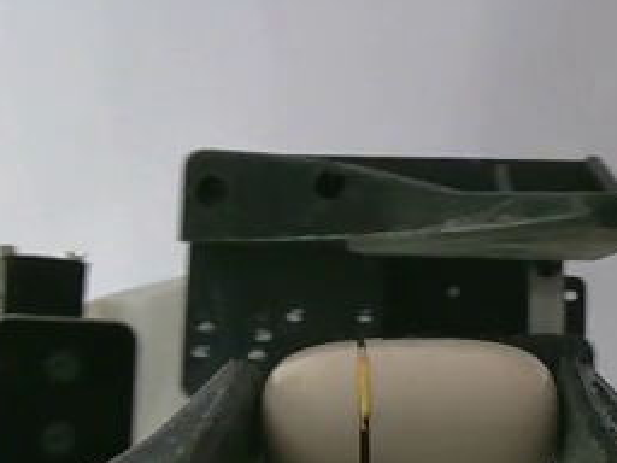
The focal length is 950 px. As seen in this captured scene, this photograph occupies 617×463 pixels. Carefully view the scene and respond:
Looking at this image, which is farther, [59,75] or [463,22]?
[59,75]

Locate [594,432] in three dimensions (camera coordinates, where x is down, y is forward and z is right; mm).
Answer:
(24, 108, 34)

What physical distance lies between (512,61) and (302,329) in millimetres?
569

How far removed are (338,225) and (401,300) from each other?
0.04 metres

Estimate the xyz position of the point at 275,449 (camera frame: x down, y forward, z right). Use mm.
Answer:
(31, 136, -4)

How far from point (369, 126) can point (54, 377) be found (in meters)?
0.57

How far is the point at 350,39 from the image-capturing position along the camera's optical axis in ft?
2.49

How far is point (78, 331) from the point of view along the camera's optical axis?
245 mm

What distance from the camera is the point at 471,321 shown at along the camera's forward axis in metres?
0.24

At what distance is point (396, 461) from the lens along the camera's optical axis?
5.25 inches

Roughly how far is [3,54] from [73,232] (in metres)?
0.16

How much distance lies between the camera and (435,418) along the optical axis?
132 millimetres

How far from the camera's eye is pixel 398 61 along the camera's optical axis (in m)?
0.76

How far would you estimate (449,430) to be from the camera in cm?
13.2

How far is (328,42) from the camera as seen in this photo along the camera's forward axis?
76.2 cm

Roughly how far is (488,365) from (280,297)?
0.333 ft

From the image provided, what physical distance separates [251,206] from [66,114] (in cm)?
62.3

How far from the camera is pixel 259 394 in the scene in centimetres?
13.3

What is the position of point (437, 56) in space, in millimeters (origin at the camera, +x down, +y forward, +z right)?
(-140, 756, 105)
